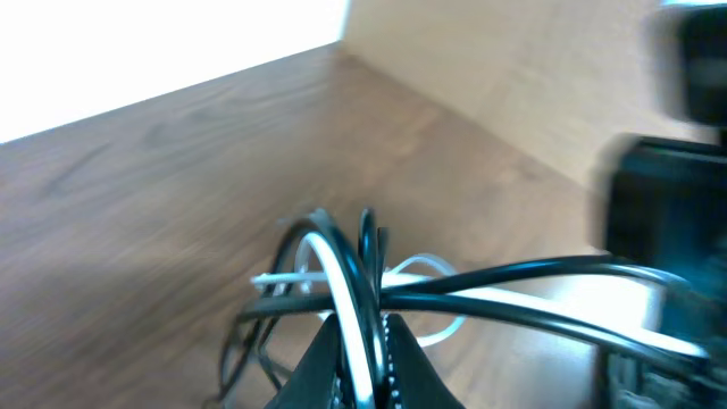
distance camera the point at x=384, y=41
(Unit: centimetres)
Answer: 84 cm.
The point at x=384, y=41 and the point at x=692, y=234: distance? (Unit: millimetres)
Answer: 830 mm.
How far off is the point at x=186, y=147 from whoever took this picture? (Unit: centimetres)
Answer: 52 cm.
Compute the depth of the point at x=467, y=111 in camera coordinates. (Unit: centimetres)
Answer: 82 cm.
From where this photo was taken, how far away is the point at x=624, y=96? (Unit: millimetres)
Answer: 654 mm.
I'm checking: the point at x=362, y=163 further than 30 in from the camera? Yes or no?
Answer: No.
